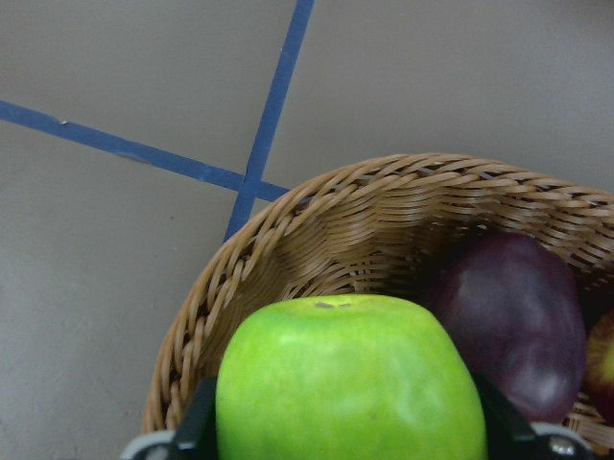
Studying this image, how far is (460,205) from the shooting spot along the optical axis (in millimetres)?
214

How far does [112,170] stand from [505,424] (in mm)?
221

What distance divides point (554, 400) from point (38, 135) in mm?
282

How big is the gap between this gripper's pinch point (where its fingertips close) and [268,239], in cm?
6.6

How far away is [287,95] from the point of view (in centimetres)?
25.9

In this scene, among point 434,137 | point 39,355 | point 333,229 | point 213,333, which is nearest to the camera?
point 213,333

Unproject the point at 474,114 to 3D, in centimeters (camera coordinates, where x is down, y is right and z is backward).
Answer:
(-7.0, 10.0, -27.1)

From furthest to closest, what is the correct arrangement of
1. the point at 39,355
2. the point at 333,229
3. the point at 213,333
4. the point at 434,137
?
the point at 434,137
the point at 39,355
the point at 333,229
the point at 213,333

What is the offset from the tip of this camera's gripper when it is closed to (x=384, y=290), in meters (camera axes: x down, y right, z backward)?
(-0.024, 0.030, -0.087)

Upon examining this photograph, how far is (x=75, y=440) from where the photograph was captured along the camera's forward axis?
231 mm

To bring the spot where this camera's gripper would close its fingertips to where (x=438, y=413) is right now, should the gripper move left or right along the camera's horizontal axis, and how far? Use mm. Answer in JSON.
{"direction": "right", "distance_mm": 26}

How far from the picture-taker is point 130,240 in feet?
0.796

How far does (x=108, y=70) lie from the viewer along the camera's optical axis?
0.817ft

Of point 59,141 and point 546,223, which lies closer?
point 546,223

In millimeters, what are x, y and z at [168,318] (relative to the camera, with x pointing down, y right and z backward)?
(48, -76, -241)

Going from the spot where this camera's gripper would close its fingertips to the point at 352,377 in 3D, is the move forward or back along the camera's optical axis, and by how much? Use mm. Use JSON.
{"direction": "back", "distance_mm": 27}

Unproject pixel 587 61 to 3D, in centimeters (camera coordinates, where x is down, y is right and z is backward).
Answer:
(-10.7, 17.7, -28.2)

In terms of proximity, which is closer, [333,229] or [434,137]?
[333,229]

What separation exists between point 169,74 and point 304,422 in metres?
0.204

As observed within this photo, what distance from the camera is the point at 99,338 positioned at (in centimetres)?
23.7

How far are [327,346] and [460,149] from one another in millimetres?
177

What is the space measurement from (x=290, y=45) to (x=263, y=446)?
0.708 feet

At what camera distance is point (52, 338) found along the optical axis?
0.769 ft

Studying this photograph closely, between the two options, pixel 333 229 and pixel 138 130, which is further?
pixel 138 130

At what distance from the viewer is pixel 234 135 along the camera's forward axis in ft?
0.831

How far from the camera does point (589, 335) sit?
0.760 ft

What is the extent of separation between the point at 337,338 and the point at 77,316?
6.45 inches
